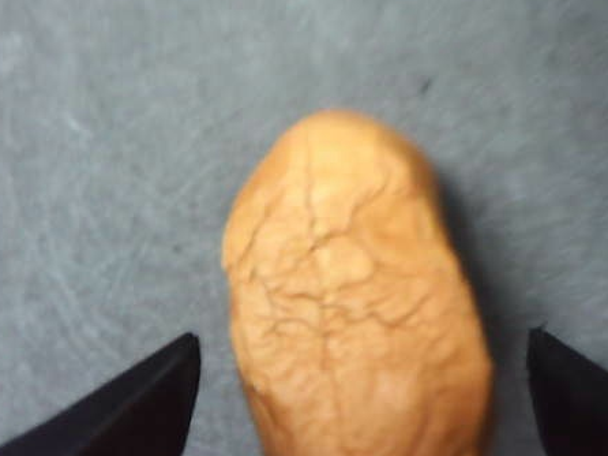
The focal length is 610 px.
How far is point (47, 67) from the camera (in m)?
0.19
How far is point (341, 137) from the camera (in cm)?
13.2
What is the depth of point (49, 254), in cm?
17.0
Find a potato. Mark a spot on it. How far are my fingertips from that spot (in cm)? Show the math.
Where the fingertips would meet: pixel (367, 351), depth ≈ 12.3 cm
Potato: pixel (352, 331), depth ≈ 11.7 cm
Forward = object depth - fingertip depth = 11.7 - 12.3 = -0.6 cm
Right of the fingertips ≈ -0.3 cm
Down from the fingertips ≈ -0.5 cm
Straight-line distance = sqrt(forward^2 + right^2 + down^2) = sqrt((-0.6)^2 + (-0.3)^2 + (-0.5)^2) = 0.8 cm
